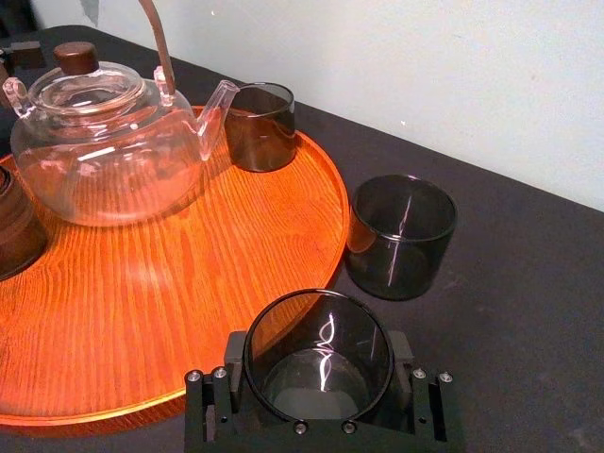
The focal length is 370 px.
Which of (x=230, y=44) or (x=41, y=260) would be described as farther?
(x=230, y=44)

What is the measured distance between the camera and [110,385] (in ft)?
0.677

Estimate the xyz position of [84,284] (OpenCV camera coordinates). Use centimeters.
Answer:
(-15.4, 3.7, 25.9)

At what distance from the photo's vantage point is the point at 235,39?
496mm

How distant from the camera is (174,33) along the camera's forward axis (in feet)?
1.894

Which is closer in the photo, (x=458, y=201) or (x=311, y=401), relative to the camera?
(x=311, y=401)

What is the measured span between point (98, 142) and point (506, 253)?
308 millimetres

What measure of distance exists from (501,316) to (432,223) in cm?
7.4

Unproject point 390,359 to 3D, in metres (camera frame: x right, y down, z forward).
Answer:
(0.038, 0.056, 0.164)

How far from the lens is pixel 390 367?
6.36 inches

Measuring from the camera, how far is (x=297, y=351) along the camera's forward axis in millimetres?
204

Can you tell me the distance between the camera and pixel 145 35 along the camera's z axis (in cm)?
63.6

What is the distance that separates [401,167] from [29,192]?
32.2 cm

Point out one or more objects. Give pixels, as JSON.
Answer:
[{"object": "glass", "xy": [320, 357]}]

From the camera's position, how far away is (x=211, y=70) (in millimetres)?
563

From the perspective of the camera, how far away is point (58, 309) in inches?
9.62

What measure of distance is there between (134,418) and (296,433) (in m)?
0.110

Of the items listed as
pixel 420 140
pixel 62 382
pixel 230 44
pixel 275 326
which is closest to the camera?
pixel 275 326
